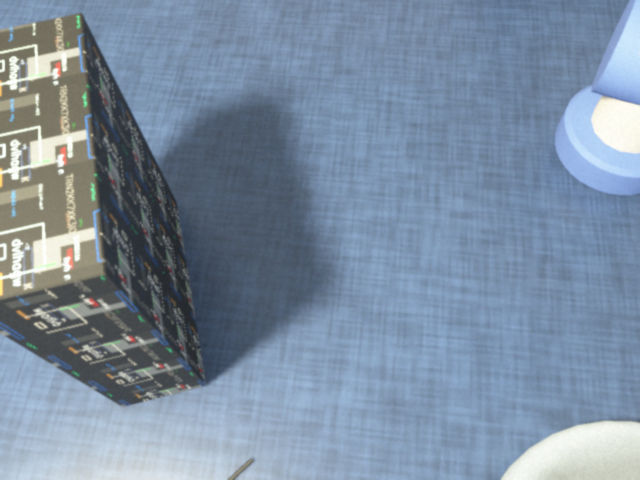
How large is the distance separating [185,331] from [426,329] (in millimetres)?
182

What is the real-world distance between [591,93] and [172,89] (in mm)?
383

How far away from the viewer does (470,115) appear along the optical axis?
21.82 inches

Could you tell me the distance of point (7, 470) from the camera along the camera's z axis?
0.430 meters

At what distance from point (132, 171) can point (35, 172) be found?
85 millimetres

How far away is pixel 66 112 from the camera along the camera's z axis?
12.01 inches

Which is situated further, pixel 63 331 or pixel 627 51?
pixel 627 51

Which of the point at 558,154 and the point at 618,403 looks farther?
the point at 558,154

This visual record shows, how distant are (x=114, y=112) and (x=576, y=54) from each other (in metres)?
0.445

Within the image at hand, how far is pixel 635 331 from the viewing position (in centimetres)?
45.6

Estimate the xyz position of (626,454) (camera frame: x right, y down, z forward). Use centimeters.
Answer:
(20.7, 14.5, 40.6)

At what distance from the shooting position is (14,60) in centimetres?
32.3

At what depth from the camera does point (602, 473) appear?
40.4 centimetres

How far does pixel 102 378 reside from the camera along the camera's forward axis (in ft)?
1.247

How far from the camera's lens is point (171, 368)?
1.299 feet

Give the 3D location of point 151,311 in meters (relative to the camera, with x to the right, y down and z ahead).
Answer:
(-0.093, 0.040, 0.332)

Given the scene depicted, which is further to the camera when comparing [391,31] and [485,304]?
[391,31]

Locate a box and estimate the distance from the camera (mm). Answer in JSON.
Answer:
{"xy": [88, 224], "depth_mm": 275}
